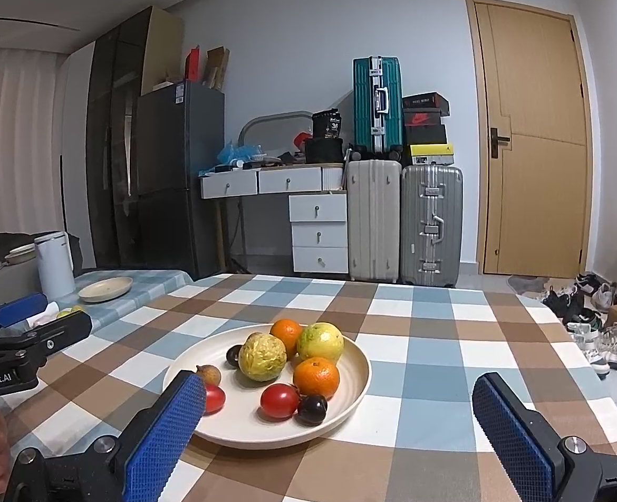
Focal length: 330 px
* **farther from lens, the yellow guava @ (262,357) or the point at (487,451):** yellow guava @ (262,357)
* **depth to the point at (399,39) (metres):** 2.31
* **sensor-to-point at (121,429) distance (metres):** 0.25
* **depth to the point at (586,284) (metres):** 1.91
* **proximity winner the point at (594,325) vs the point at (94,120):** point at (594,325)
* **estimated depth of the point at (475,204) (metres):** 2.47
